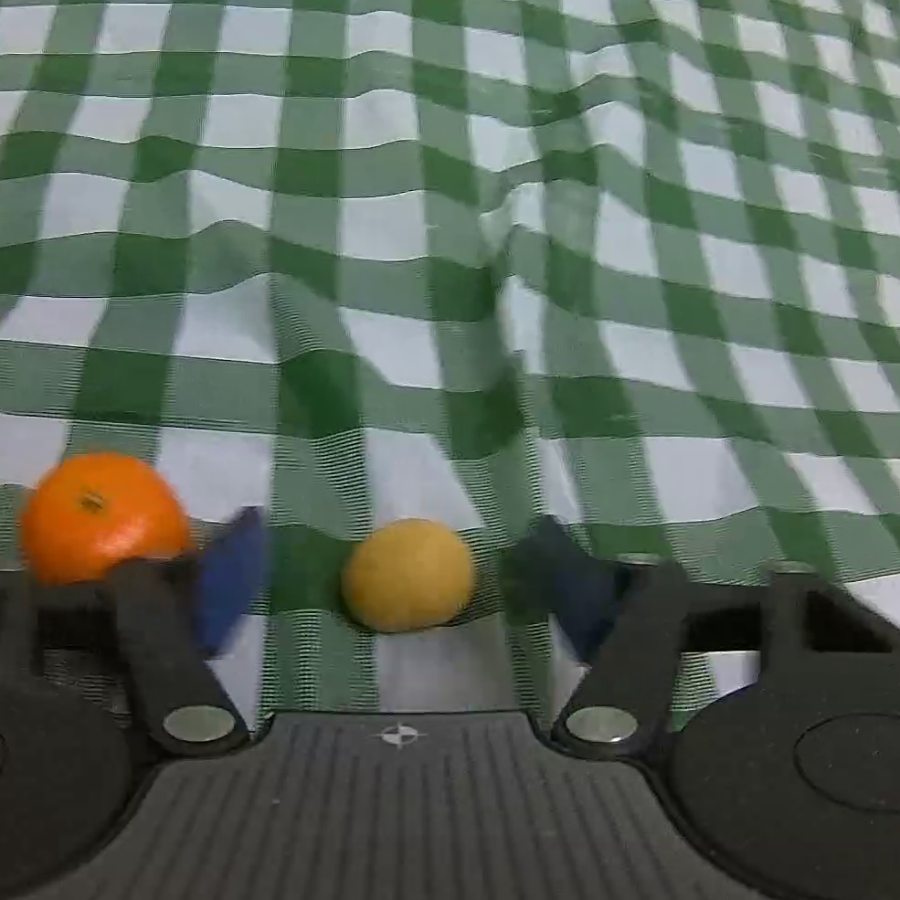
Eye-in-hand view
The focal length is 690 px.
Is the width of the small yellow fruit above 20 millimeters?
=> yes
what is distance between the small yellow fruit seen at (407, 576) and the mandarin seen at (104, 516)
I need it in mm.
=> 65 millimeters
